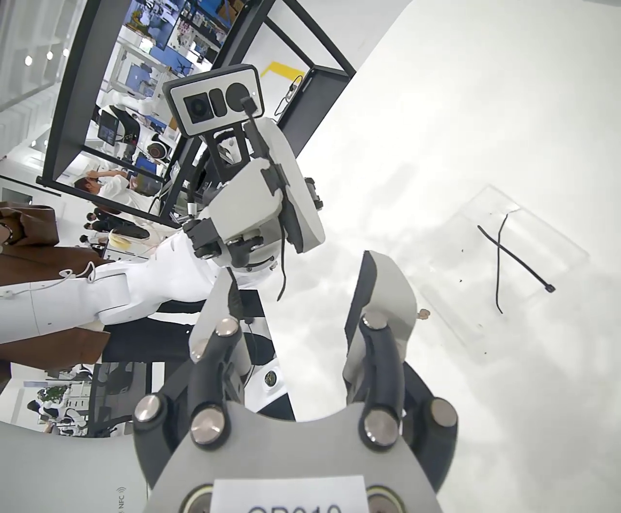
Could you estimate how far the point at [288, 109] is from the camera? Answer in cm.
It's about 89.0 cm away.

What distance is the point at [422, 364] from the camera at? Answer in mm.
Roughly 233 mm from the viewpoint.

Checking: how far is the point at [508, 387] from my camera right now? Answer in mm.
About 181 mm.

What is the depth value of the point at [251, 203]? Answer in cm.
About 9.7 cm.

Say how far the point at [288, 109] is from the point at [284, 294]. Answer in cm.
About 77.3 cm, straight-line.

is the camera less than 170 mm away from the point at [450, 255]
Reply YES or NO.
NO

